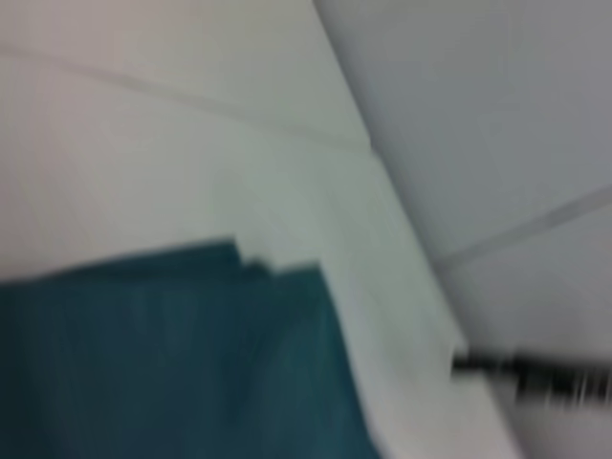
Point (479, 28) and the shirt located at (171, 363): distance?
671 mm.
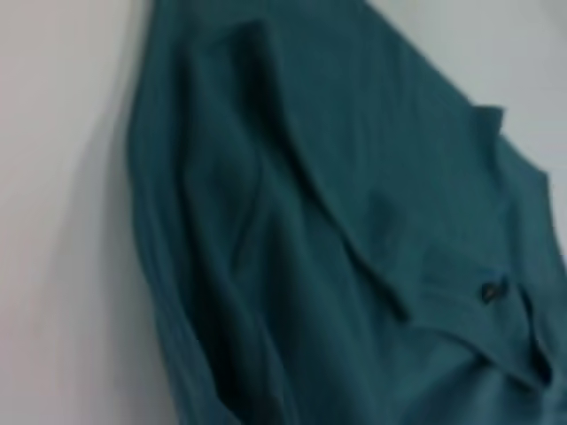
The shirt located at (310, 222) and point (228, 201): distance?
50 mm.
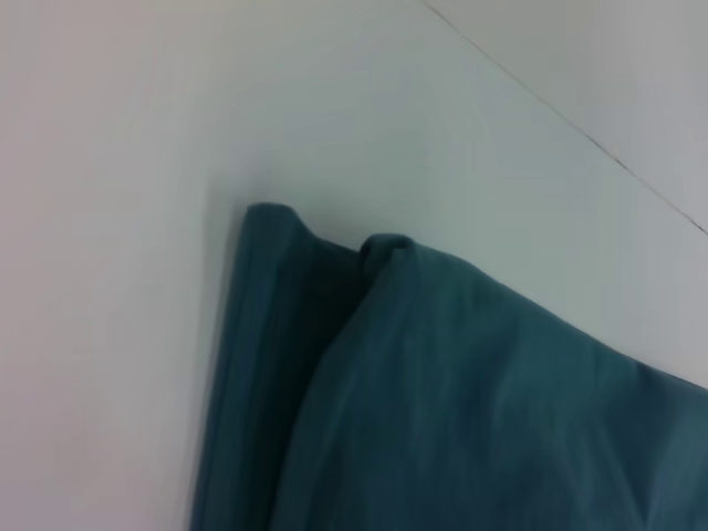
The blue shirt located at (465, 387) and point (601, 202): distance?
206 mm.
